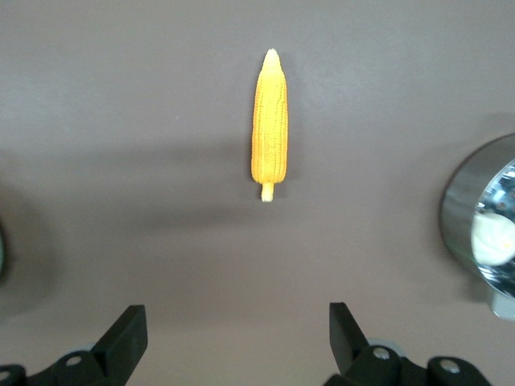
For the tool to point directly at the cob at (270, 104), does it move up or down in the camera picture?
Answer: up
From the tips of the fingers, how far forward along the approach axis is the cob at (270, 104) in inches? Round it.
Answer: 10
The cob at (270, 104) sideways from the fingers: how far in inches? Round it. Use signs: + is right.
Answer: 1
